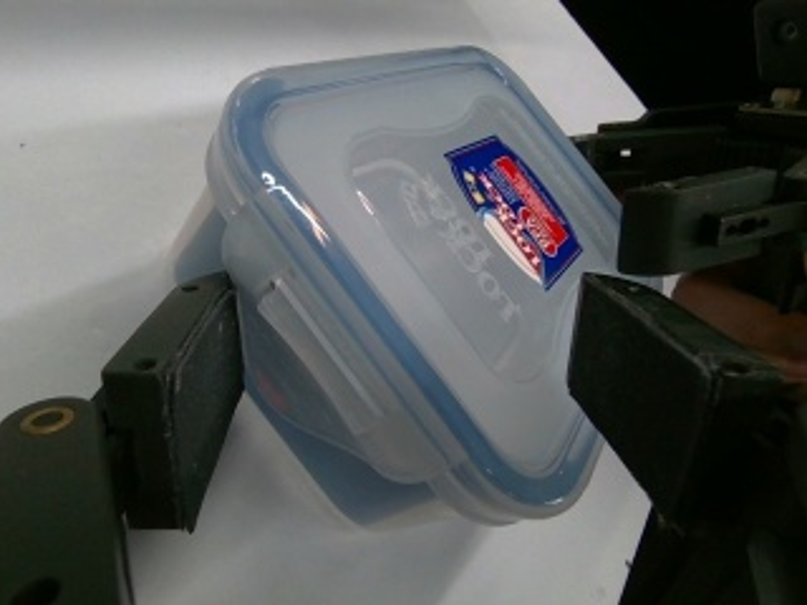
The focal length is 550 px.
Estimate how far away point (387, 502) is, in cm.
11.8
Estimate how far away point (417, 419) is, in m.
0.09
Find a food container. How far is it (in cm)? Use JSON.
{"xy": [412, 276], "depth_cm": 10.2}
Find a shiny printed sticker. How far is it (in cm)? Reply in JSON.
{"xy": [513, 210], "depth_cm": 13.0}
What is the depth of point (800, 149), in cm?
17.4
